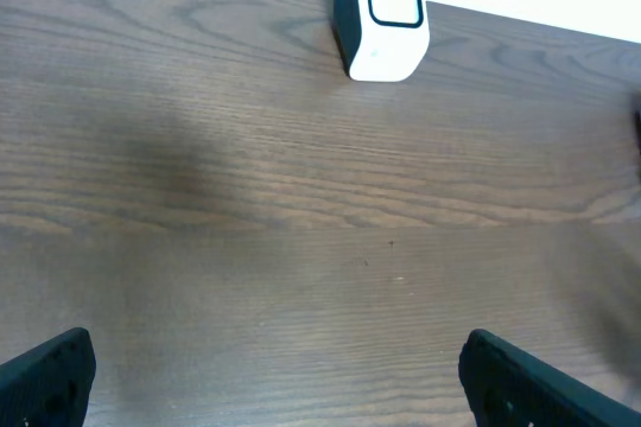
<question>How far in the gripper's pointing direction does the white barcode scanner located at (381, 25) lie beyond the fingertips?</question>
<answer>38.1 cm</answer>
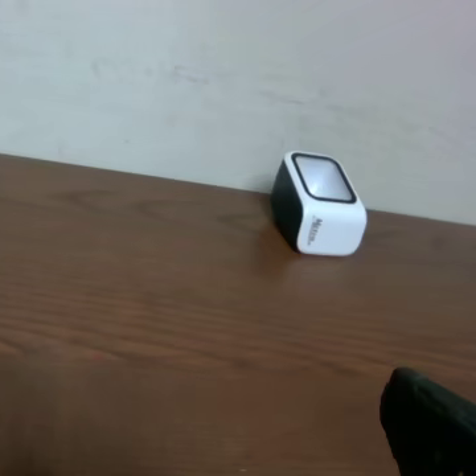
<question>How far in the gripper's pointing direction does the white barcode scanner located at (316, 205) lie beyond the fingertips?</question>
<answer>38.3 cm</answer>
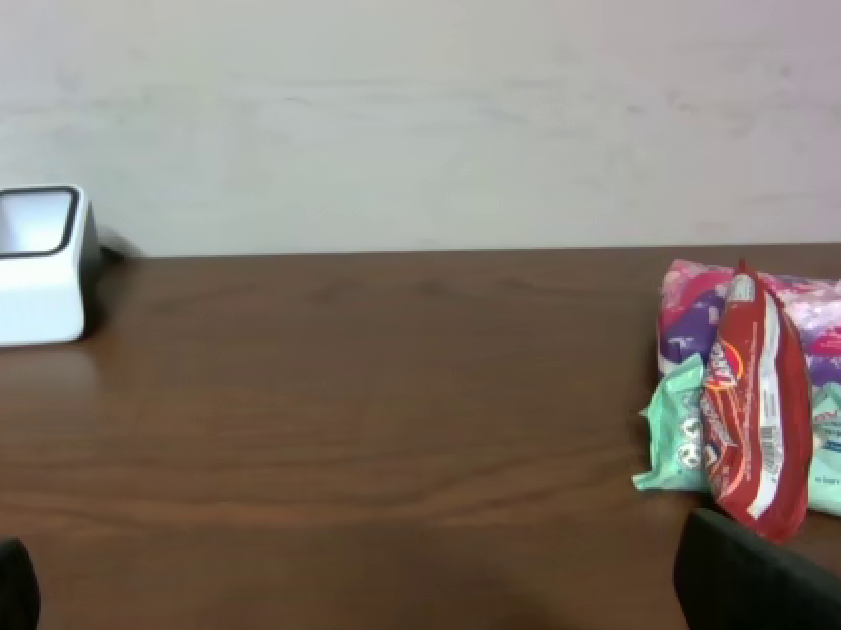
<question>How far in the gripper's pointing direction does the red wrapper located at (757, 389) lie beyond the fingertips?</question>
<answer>20.0 cm</answer>
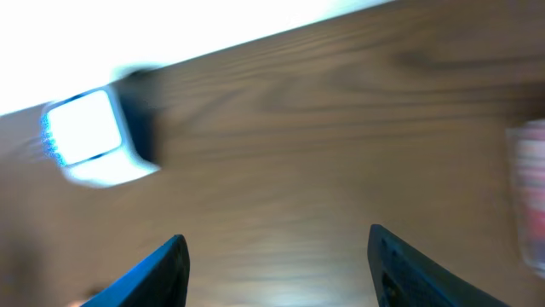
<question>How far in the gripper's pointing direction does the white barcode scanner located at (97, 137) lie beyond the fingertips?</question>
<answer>24.3 cm</answer>
